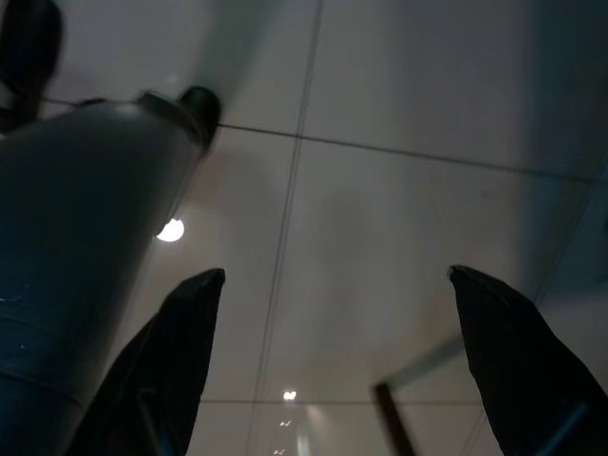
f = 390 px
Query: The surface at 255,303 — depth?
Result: 66.8 centimetres
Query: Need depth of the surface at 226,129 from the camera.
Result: 55.2 centimetres
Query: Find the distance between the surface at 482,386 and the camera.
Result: 9.2 centimetres
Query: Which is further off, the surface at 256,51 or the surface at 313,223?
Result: the surface at 313,223
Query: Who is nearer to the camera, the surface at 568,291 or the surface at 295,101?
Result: the surface at 295,101
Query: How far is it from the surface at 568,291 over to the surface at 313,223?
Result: 57.4 centimetres
